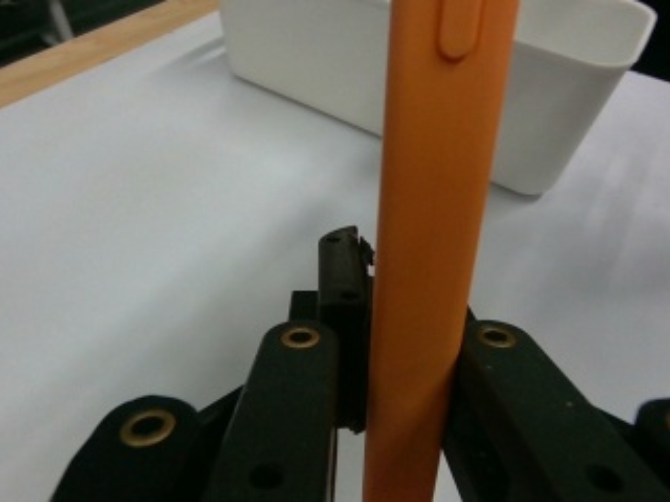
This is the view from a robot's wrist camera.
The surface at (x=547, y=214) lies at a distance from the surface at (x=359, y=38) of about 0.160 m.
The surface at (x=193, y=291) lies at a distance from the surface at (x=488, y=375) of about 0.194 m.
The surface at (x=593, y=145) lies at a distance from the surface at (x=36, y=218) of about 0.379 m.
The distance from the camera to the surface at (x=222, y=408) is 0.072 m.
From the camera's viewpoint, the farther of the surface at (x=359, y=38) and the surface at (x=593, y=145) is the surface at (x=593, y=145).
